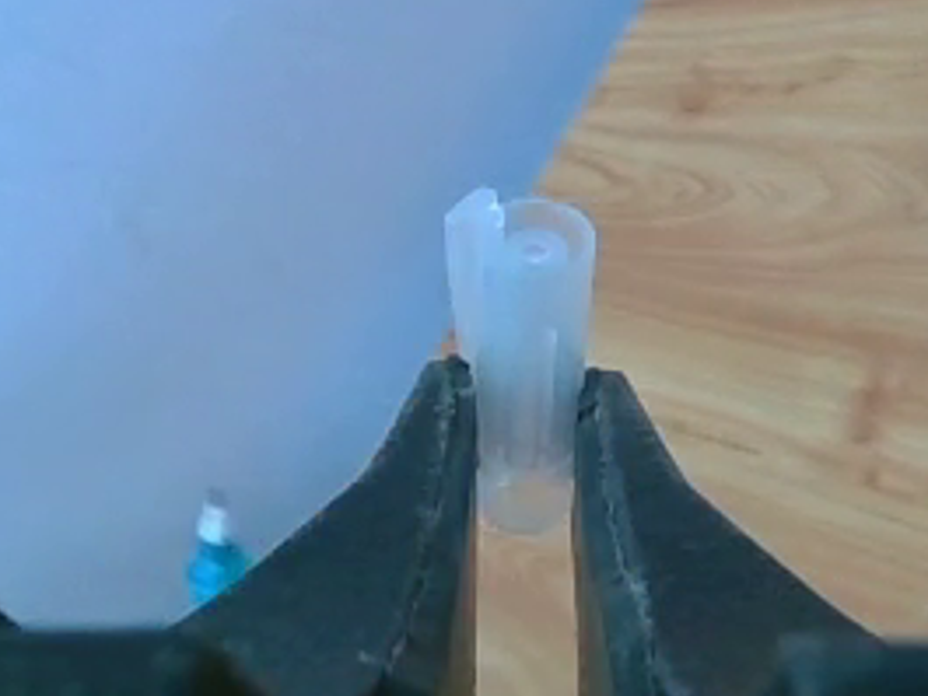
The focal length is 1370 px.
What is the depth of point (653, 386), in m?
0.650
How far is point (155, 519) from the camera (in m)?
0.786
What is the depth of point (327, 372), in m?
0.836
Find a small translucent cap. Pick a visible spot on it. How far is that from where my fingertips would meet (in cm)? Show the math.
Where the fingertips would meet: at (484, 401), depth ≈ 14.9 cm
Small translucent cap: at (520, 257), depth ≈ 12.8 cm
Ahead = object depth - fingertip depth = 12.8 - 14.9 = -2.1 cm
Right of the fingertips ≈ 0.4 cm
Down from the fingertips ≈ -1.6 cm
Total distance = sqrt(ahead^2 + right^2 + down^2) = sqrt((-2.1)^2 + 0.4^2 + (-1.6)^2) = 2.7 cm
